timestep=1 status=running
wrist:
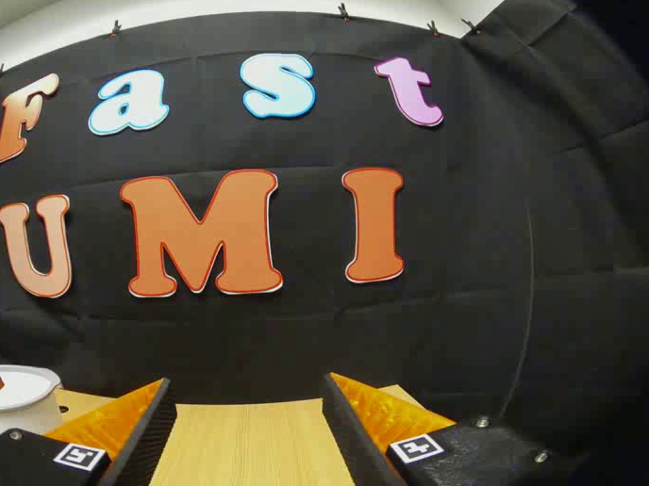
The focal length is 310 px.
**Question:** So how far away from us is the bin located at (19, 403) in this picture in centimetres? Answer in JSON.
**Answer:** {"estimate_cm": 18.7}

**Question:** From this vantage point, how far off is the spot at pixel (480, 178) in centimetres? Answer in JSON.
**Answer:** {"estimate_cm": 81.7}

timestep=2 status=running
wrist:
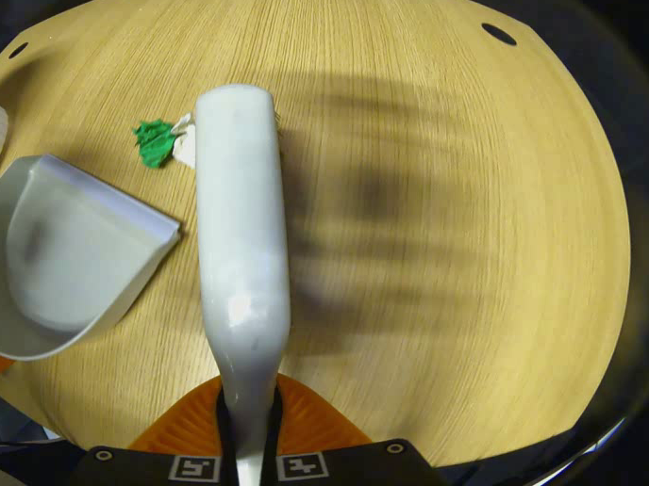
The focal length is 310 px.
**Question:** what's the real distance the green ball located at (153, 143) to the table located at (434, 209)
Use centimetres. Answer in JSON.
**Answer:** {"estimate_cm": 19.0}

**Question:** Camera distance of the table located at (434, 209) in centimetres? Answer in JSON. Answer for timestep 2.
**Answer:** {"estimate_cm": 18.8}

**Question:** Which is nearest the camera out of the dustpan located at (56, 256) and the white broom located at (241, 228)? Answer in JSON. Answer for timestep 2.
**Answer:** {"estimate": "white broom"}

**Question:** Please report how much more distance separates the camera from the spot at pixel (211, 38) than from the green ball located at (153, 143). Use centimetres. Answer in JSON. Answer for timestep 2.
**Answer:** {"estimate_cm": 3.4}

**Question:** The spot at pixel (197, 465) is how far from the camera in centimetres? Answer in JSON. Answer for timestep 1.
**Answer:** {"estimate_cm": 38.4}

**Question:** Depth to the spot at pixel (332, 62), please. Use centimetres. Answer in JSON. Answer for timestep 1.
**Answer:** {"estimate_cm": 71.5}

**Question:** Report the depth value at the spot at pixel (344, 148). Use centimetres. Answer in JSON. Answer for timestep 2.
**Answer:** {"estimate_cm": 18.9}

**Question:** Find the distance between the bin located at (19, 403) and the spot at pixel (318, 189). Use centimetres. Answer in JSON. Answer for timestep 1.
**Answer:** {"estimate_cm": 73.0}

